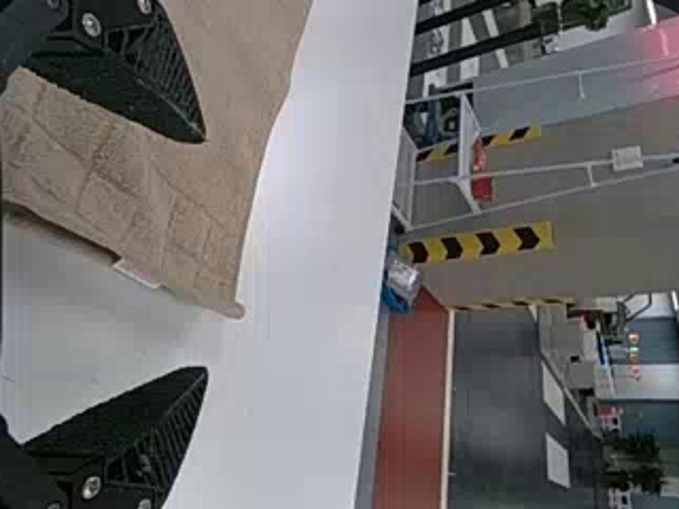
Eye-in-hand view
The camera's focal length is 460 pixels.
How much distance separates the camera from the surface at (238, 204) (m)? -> About 0.33 m
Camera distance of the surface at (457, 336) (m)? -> About 3.21 m
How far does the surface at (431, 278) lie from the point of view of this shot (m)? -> About 2.62 m
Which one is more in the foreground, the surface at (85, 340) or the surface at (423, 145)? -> The surface at (85, 340)
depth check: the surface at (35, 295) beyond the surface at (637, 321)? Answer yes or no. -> No
